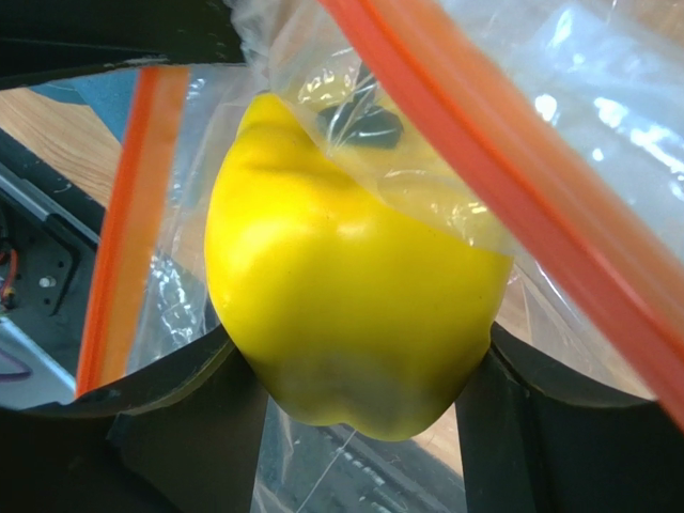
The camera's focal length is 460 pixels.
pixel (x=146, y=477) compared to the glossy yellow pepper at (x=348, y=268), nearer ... pixel (x=146, y=477)
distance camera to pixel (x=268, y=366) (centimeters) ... 10.1
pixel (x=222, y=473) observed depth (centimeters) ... 9.5
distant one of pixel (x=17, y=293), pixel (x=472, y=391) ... pixel (x=17, y=293)
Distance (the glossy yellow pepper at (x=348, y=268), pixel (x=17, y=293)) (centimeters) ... 46.6
